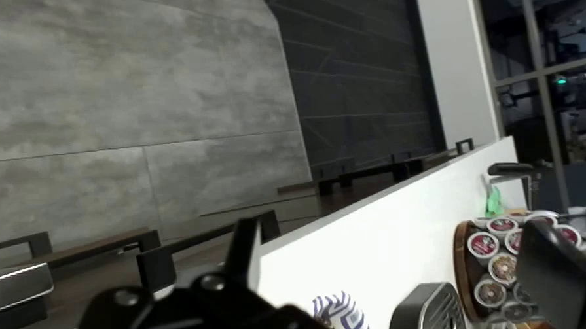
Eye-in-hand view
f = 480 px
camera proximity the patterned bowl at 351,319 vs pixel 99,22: The patterned bowl at 351,319.
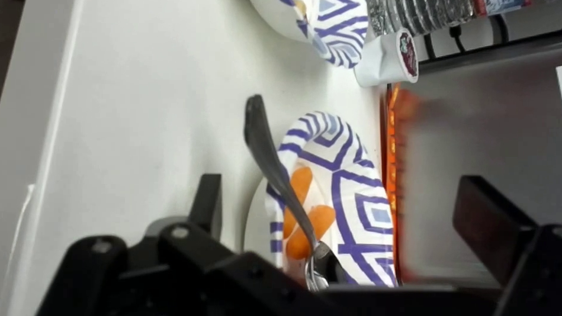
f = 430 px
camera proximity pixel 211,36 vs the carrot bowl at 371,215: Pixel 211,36.
